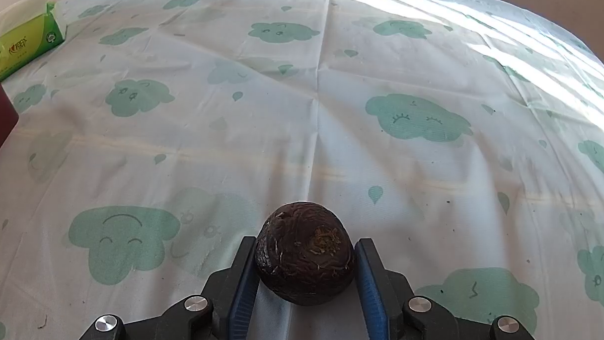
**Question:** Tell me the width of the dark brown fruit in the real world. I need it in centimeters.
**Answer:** Approx. 3.5 centimetres.

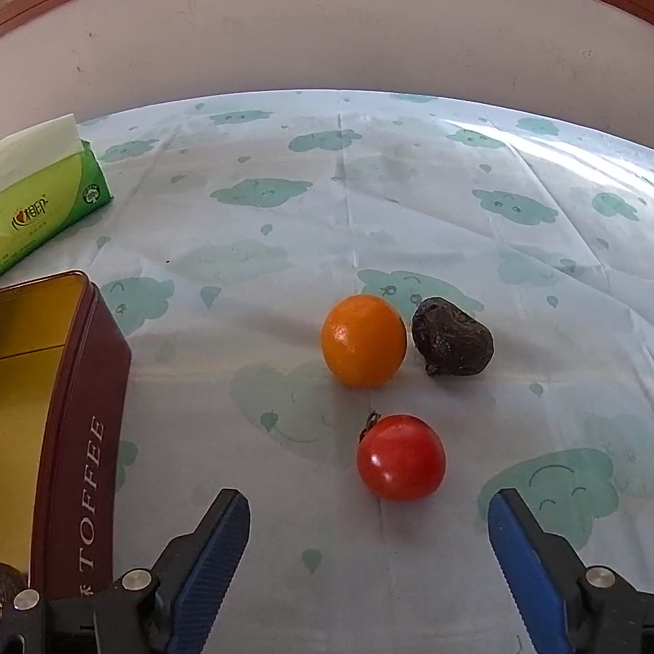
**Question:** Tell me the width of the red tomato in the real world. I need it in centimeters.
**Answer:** Approx. 3.1 centimetres.

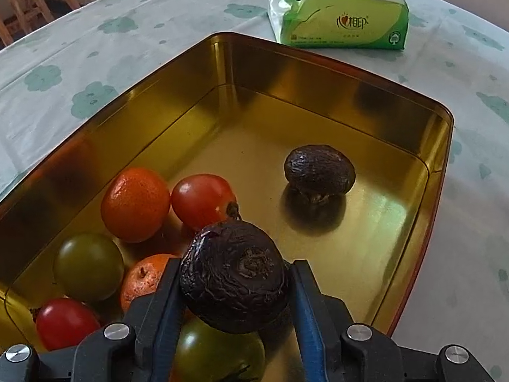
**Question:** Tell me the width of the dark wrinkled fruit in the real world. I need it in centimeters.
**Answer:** Approx. 3.7 centimetres.

